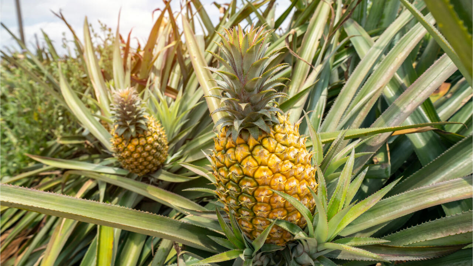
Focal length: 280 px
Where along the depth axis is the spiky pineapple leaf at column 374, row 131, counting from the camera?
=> ~41.5 cm.
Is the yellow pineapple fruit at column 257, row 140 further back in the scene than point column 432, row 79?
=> Nope.
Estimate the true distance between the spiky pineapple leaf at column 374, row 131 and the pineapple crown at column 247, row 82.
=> ~21.0 cm.
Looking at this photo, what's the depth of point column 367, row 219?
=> ~38.8 cm.
